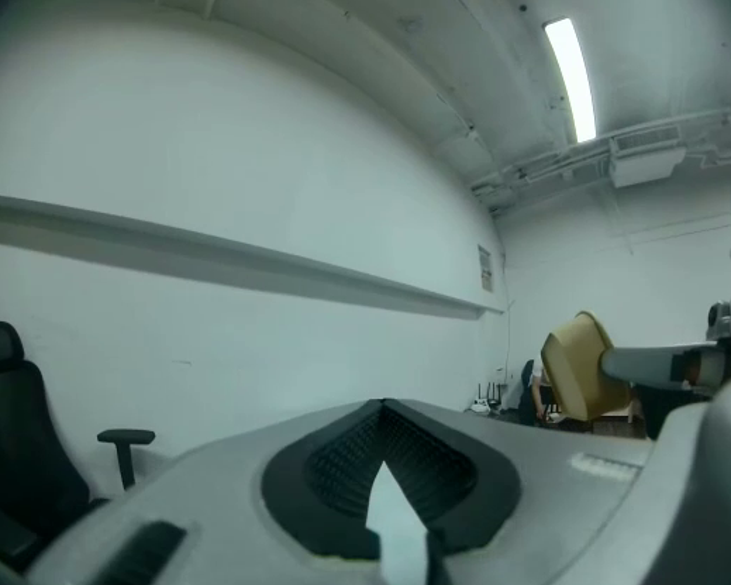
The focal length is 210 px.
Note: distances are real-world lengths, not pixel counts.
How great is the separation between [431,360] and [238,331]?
1.526 meters

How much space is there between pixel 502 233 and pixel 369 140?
2783 millimetres

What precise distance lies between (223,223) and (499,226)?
3.807 metres

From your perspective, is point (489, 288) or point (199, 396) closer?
point (199, 396)

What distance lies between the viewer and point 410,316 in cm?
170.3

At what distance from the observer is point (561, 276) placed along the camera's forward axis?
2.242 meters

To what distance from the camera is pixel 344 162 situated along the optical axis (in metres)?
1.276

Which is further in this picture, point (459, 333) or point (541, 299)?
point (541, 299)

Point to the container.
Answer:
(580,362)

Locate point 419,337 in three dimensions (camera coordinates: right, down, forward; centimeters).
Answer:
(44.8, 37.8, 172.3)

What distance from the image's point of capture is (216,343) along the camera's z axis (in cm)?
86.2

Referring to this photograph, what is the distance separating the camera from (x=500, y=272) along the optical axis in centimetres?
293.1

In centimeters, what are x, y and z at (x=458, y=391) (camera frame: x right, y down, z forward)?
(96.8, 103.0, 198.0)

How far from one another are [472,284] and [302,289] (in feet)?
6.123

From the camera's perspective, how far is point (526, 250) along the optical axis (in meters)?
2.732

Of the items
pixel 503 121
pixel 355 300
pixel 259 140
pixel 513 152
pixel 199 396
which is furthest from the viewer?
pixel 513 152

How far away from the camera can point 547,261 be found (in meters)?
2.441

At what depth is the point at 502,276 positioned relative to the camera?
2.948 m
